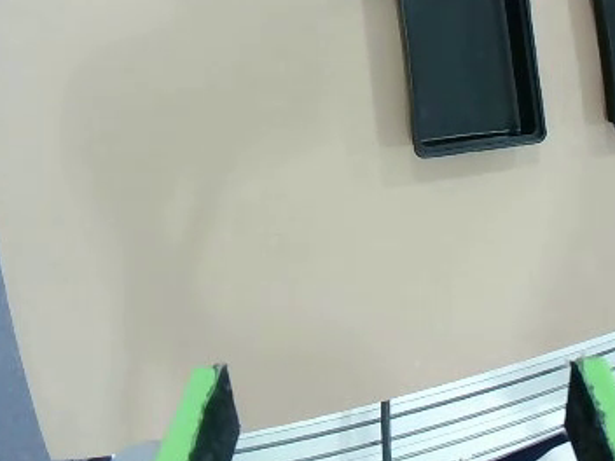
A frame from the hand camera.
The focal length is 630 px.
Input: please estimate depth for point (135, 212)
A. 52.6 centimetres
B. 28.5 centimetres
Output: A
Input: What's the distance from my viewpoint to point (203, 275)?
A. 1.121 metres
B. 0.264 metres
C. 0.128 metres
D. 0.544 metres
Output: D
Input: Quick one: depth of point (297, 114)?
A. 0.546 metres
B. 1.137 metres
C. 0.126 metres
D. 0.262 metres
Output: A
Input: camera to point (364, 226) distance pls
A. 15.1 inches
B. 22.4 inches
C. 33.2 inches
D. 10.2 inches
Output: B
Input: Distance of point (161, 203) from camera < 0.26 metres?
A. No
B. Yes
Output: A
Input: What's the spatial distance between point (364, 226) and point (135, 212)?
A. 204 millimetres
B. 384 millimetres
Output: A
